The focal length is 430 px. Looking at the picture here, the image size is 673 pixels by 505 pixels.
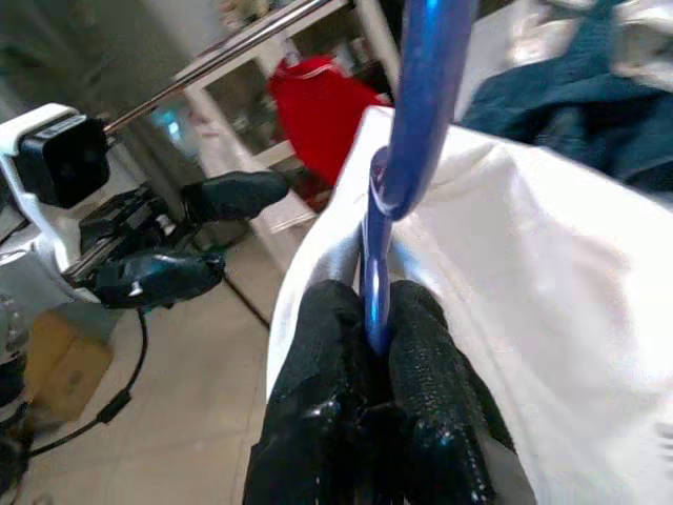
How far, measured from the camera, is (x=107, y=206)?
24.5cm

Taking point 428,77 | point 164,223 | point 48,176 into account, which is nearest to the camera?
point 428,77

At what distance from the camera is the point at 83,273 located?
8.82 inches

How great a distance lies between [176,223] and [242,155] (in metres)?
0.680

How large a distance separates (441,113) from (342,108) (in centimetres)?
88.2

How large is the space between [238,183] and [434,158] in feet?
0.706

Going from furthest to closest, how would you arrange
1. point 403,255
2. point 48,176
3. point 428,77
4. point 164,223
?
point 164,223 → point 48,176 → point 403,255 → point 428,77

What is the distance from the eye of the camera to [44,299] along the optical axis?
0.249 m

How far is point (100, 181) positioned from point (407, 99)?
23.4cm

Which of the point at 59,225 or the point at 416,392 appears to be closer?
the point at 416,392

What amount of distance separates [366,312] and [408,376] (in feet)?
0.054

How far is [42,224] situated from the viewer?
0.226m

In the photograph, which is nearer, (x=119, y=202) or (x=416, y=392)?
(x=416, y=392)

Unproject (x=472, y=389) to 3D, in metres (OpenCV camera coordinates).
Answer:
(0.020, 0.021, 0.063)

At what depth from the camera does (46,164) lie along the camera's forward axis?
0.685ft

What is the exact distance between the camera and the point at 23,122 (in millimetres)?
216

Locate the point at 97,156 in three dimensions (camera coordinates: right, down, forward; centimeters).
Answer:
(-13.5, -5.0, 23.5)

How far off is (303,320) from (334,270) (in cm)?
2.3

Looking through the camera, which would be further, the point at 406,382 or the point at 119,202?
the point at 119,202

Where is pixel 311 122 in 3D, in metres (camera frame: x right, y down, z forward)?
(-0.059, -0.277, 0.950)

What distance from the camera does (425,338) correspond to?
6.9 cm

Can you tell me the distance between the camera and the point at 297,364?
66 mm

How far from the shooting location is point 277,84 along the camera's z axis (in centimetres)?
95.1
